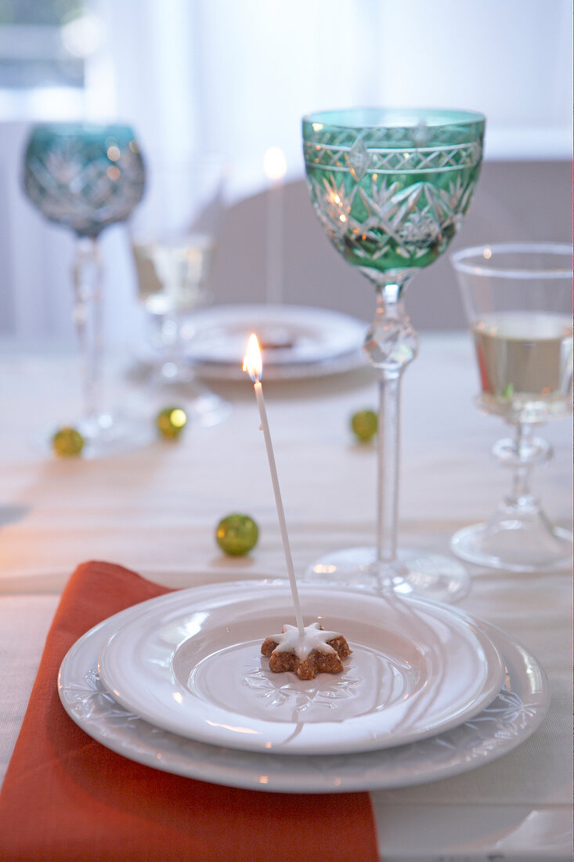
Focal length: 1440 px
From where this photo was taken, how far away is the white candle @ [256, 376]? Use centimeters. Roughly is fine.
65 cm from the camera.
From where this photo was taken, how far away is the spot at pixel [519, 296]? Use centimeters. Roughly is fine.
87 cm from the camera.
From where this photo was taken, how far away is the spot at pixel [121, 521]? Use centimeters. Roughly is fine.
90 cm from the camera.
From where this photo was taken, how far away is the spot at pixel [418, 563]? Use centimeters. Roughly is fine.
83 cm from the camera.
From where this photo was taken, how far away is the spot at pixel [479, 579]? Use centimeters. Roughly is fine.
81 cm from the camera.
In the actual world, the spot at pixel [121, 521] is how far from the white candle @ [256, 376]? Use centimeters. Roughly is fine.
Somewhere around 27 cm.
